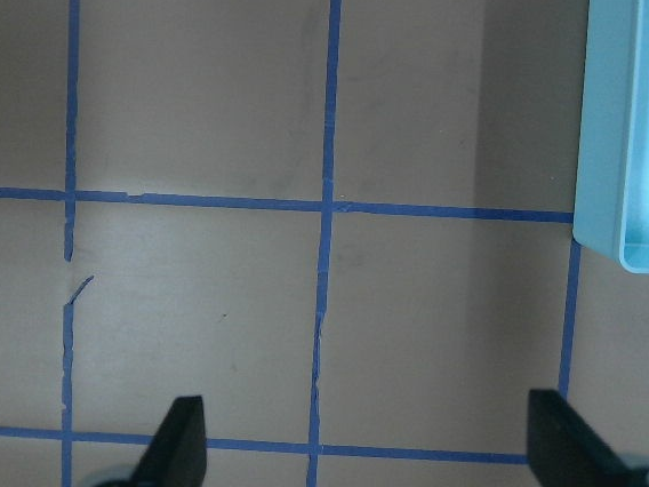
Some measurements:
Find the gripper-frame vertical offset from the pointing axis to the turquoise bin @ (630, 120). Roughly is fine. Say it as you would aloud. Up eleven centimetres.
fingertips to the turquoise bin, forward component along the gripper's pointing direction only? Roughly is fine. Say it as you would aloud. Twenty-five centimetres.
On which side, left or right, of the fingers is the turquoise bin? Right.
